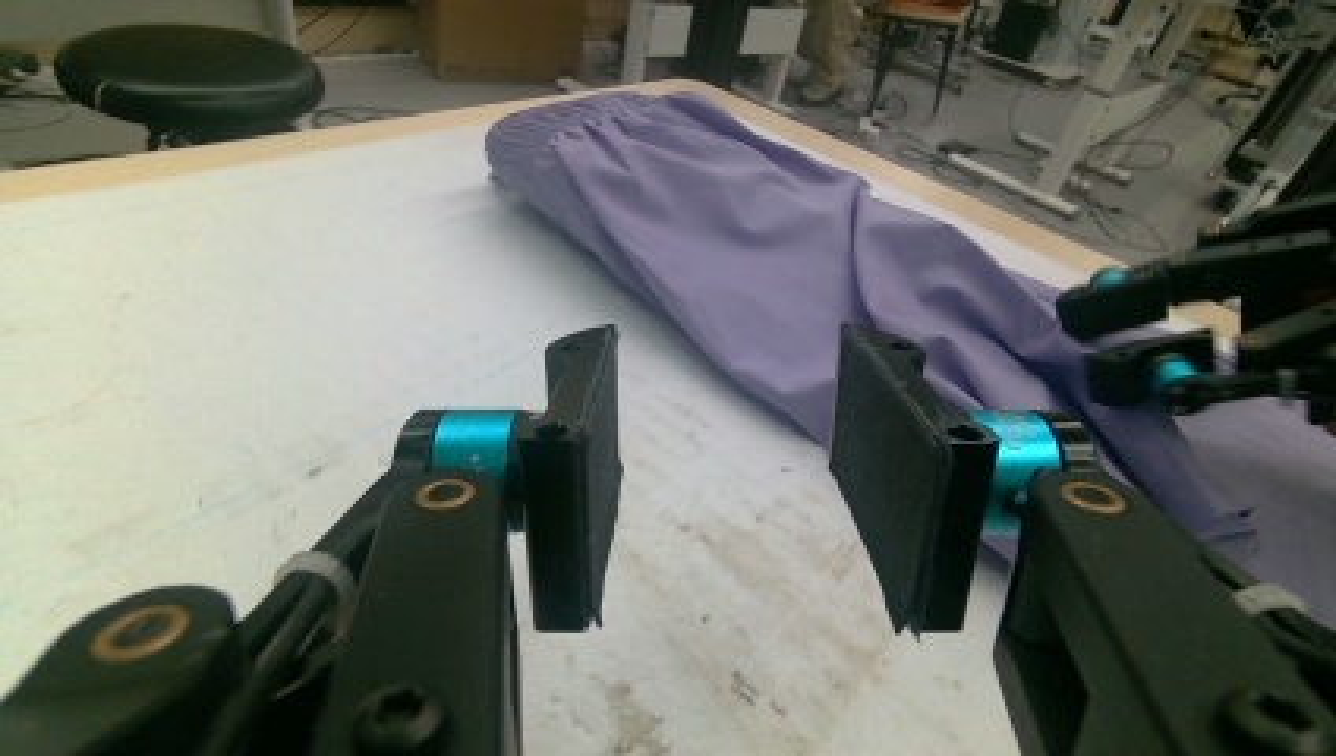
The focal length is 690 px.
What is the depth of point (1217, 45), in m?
3.270
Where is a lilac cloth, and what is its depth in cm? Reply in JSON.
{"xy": [745, 234], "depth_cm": 32.6}
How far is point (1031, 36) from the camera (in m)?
3.544
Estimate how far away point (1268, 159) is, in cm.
122.8
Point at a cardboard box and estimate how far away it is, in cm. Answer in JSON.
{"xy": [493, 39], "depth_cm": 233.1}
